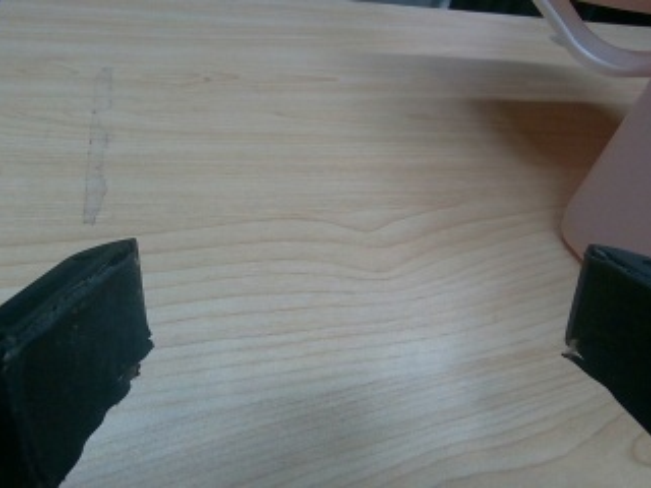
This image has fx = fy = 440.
> Point (389, 102) vs point (60, 202), which is nearer the lens?
point (60, 202)
> Point (403, 373) vs point (460, 173), which is nearer the lens?
point (403, 373)
> Point (517, 198) vs point (210, 369), which is nearer the lens?
point (210, 369)
> Let me check the distance from point (389, 102) to point (210, 369). Measure in centimetres. Just the number.
23
